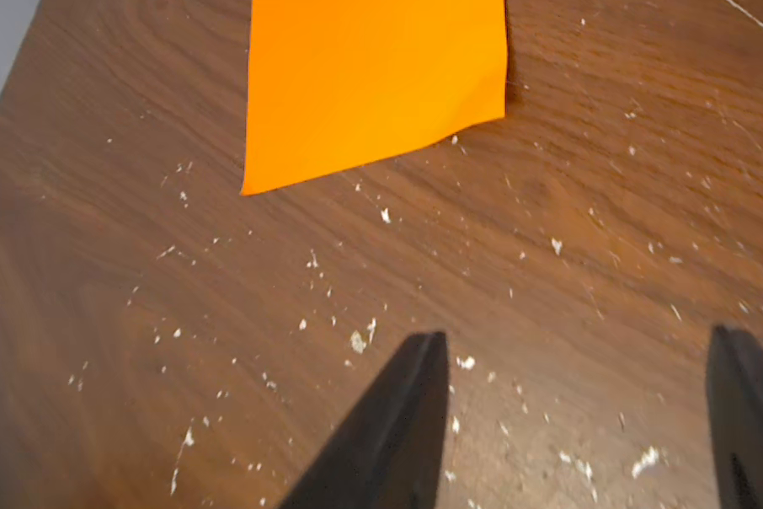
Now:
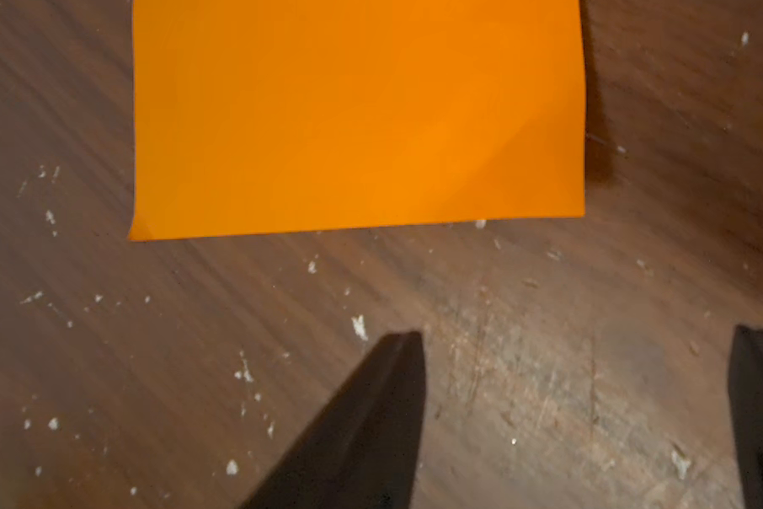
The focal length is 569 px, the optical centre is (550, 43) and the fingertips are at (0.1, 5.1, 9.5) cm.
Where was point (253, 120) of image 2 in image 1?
[324, 107]
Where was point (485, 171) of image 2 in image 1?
[455, 110]
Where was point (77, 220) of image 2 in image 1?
[204, 193]
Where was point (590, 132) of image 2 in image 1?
[509, 79]
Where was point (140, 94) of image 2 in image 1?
[251, 105]
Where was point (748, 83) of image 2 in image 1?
[584, 42]
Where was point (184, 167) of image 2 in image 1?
[279, 140]
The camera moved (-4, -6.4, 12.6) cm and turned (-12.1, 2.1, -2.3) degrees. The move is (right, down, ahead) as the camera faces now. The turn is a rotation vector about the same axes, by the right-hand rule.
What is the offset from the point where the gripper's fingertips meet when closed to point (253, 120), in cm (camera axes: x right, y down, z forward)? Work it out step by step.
Match in image 1: (324, 107)
Lens distortion: small
With the camera's turn undone = (324, 107) rotated by (12.1, -2.1, 2.3) degrees = (299, -23)
Parallax in y = -23 − 120 = -143 px
Pixels from centre = -23 − 43 = -66 px
Depth = (focal length × move down − pixels from centre × move ahead) / parallax = (569 × (-6.4) − (-66) × 12.6) / (-143) = (-3641.6 − (-831.6)) / (-143) = -2810 / (-143) = 19.7 cm
Right of the camera ≈ -10.4 cm
Down from the camera ≈ 2.5 cm
Offset = (right, down, depth) − fingertips = (-10.4, 2.5, 19.7) − (0.1, 5.1, 9.5) = (-10.5, -2.6, 10.2) cm
Would closing now pinch that exact spot? no
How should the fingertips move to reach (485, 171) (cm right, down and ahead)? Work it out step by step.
Match in image 1: (455, 110)
Lens distortion: small
With the camera's turn undone = (455, 110) rotated by (12.1, -2.1, 2.3) degrees = (433, -15)
Parallax in y = -15 − 171 = -186 px
Pixels from centre = -15 − 43 = -58 px
Depth = (focal length × move down − pixels from centre × move ahead) / parallax = (569 × (-6.4) − (-58) × 12.6) / (-186) = (-3641.6 − (-730.8)) / (-186) = -2910.8 / (-186) = 15.6 cm
Right of the camera ≈ -1.8 cm
Down from the camera ≈ 3.3 cm
Offset = (right, down, depth) − fingertips = (-1.8, 3.3, 15.6) − (0.1, 5.1, 9.5) = (-1.9, -1.8, 6.1) cm
Would closing now pinch that exact spot? no
